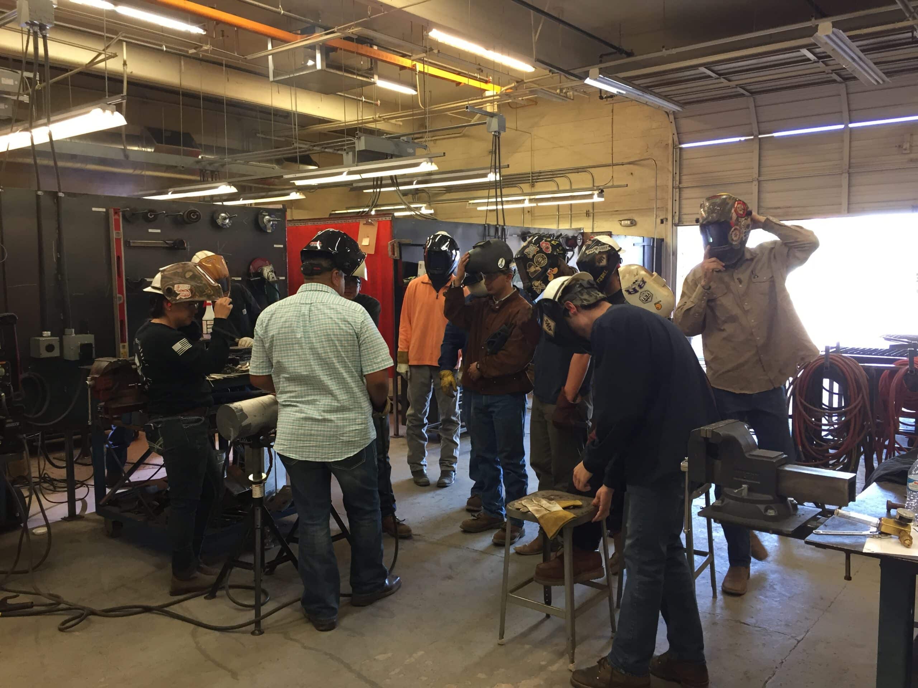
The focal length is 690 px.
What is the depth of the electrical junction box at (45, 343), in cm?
445.7
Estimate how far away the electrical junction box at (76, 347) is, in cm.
446.9
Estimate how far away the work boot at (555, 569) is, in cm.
310.2
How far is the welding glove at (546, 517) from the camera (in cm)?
274.4
